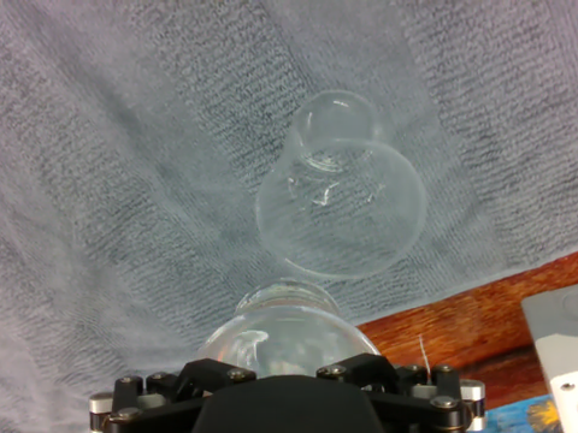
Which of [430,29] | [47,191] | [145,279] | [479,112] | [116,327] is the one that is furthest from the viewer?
[116,327]

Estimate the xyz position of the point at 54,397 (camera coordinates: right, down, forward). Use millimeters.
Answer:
(-209, 162, 486)

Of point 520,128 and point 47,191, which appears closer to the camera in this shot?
point 520,128

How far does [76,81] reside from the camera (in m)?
0.312

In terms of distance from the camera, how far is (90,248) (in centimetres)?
38.2

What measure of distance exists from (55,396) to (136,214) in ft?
0.746

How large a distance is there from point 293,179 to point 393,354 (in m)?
0.226

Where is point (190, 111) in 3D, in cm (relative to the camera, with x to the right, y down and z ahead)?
(-5.7, -6.1, 31.6)

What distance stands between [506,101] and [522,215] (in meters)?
0.079

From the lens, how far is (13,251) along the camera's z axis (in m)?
0.390

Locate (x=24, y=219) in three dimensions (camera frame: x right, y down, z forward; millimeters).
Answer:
(-180, 2, 373)

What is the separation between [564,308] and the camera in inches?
14.29

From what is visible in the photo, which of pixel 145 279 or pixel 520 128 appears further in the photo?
pixel 145 279

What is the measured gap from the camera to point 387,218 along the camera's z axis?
0.258 metres

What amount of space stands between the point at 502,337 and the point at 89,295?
1.026 feet

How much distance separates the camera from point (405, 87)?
0.300 meters

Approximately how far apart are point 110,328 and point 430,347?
25.2cm

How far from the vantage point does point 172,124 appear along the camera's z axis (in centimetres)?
32.4

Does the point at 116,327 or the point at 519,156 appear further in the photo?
the point at 116,327

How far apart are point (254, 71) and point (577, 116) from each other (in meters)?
0.179

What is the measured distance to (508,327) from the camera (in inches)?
15.90

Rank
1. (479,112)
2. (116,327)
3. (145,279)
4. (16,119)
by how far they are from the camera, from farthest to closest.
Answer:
1. (116,327)
2. (145,279)
3. (16,119)
4. (479,112)

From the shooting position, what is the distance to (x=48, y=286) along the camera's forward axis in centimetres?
40.7
